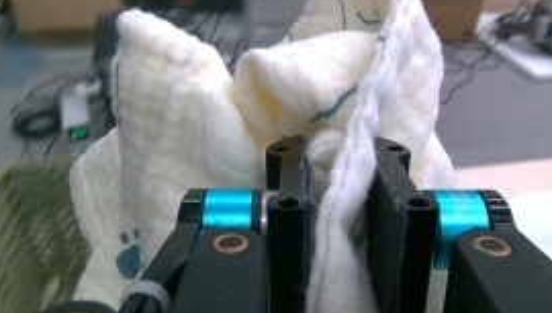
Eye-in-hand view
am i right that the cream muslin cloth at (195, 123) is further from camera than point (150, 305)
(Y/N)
Y
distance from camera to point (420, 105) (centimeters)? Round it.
13 cm
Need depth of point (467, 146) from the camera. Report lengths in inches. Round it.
67 in
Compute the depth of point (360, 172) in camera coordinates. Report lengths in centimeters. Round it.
9 cm
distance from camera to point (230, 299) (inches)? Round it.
2 in
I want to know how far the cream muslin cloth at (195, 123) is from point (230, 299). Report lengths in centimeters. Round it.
7 cm
